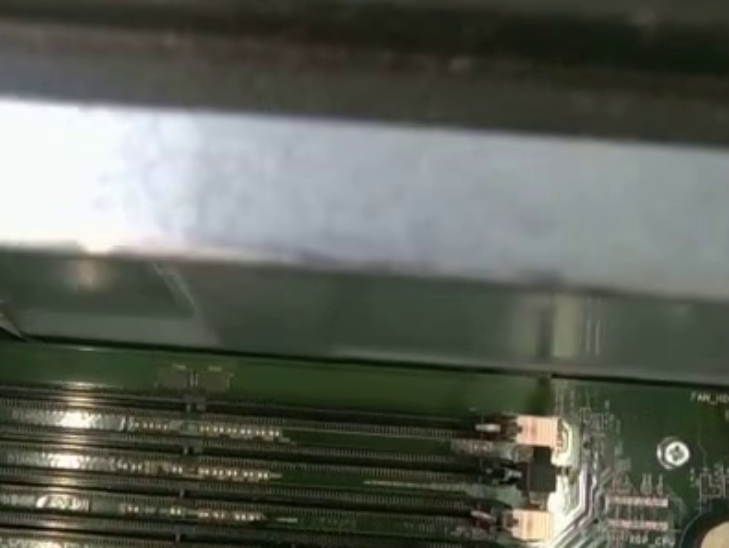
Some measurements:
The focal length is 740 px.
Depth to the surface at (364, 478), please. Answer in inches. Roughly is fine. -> That's 7 inches.
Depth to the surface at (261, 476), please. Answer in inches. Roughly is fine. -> That's 7 inches.
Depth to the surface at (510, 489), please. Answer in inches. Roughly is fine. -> That's 7 inches.
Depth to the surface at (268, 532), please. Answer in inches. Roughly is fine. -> That's 7 inches.
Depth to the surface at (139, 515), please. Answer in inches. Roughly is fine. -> That's 6 inches.
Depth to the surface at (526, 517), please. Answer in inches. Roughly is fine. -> That's 7 inches.
